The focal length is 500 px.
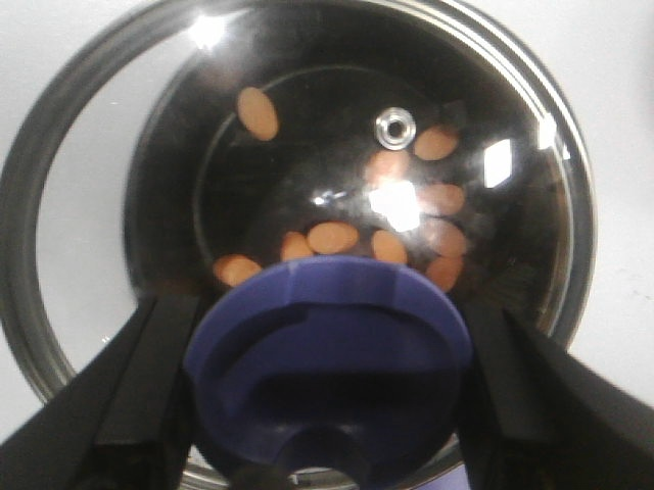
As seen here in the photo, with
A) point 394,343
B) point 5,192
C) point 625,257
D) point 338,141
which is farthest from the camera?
point 625,257

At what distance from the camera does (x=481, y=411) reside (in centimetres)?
8.6

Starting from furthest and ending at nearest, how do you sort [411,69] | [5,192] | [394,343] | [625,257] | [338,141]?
1. [625,257]
2. [338,141]
3. [411,69]
4. [5,192]
5. [394,343]

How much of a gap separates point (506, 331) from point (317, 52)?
17.9 cm

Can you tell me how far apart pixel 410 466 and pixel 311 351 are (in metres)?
0.030

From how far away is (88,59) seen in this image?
6.03 inches

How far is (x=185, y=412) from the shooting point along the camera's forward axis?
88mm

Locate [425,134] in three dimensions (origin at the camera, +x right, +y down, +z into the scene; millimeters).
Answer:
(53, -47, 270)

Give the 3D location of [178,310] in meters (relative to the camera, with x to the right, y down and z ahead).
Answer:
(-0.030, 0.018, 0.100)

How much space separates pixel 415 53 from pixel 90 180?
0.176 m

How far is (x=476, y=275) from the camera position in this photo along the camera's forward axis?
25.8cm

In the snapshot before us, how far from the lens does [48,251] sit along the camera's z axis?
0.265m

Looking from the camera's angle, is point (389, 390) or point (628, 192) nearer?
point (389, 390)

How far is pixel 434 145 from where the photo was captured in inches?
10.64

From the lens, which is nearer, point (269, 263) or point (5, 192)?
point (5, 192)

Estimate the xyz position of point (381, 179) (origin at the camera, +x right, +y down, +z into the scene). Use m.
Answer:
(0.029, -0.024, 0.272)

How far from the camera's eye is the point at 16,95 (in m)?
0.254

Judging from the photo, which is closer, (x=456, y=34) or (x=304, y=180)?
(x=456, y=34)

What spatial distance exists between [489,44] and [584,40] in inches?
5.48

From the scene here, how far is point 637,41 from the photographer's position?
0.278m

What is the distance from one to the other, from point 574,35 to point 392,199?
0.133 metres

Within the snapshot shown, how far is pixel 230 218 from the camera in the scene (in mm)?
270
